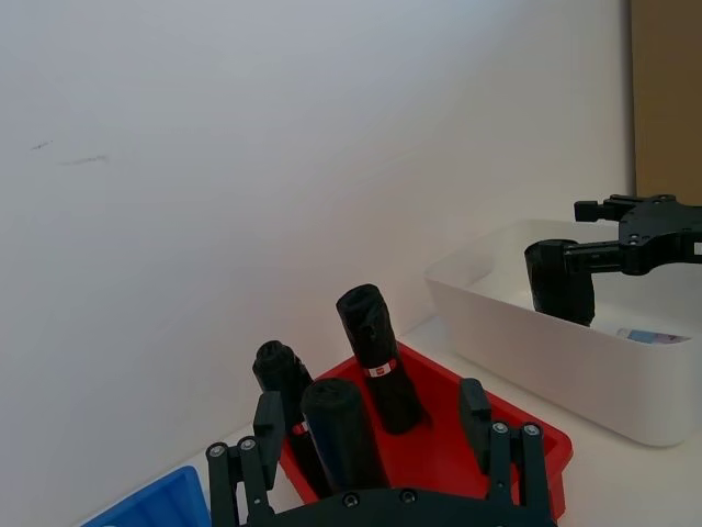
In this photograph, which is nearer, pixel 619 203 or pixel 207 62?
pixel 619 203

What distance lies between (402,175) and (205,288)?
0.960 feet

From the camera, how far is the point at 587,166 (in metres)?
0.777

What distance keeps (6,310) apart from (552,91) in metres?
0.786

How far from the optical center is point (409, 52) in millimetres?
560

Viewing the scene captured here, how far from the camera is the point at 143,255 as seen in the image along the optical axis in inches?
17.60

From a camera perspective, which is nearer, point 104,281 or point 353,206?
point 104,281

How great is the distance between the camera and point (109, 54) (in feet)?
1.327

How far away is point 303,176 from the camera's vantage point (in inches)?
20.43

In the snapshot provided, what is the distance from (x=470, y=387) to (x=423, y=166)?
18.36 inches

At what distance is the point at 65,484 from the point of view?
44.7cm

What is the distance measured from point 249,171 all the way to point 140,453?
339 mm

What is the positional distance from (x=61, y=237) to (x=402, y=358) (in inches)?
14.15

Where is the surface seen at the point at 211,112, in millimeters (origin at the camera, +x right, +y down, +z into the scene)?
(-150, -154, 457)

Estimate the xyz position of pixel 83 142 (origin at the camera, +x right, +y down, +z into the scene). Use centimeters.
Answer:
(-25.5, -10.9, 40.6)

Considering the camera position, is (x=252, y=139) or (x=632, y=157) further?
(x=632, y=157)

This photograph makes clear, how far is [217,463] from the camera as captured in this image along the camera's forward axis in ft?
0.488

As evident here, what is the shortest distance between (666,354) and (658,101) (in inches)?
24.96

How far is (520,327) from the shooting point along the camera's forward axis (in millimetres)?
412

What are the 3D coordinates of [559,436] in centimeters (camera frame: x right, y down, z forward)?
(15.2, 13.1, 31.5)

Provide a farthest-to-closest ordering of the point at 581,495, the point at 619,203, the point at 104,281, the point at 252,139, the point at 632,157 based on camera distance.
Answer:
the point at 632,157, the point at 252,139, the point at 104,281, the point at 619,203, the point at 581,495

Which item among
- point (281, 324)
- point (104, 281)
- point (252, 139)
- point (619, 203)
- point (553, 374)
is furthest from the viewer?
point (281, 324)

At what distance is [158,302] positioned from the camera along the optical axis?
462 mm
